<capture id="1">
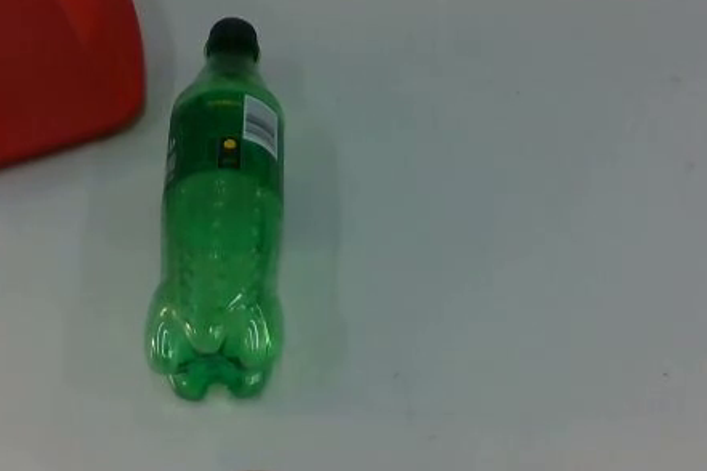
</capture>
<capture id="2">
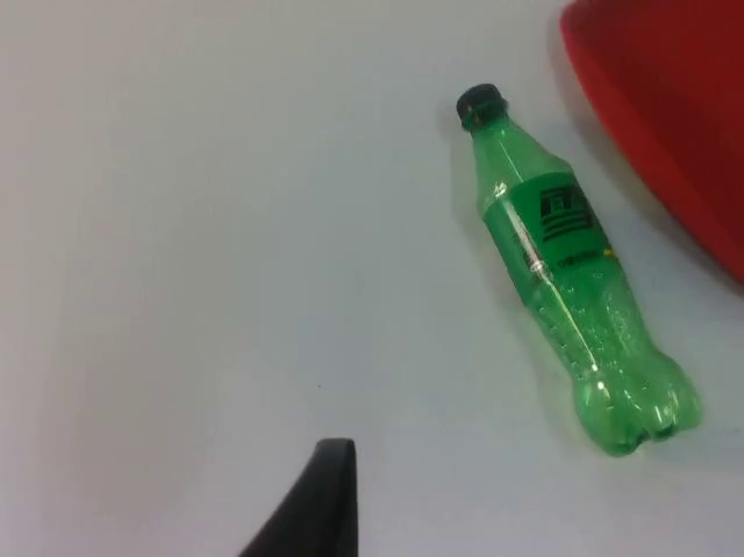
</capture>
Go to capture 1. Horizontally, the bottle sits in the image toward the left.
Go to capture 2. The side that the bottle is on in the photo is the right.
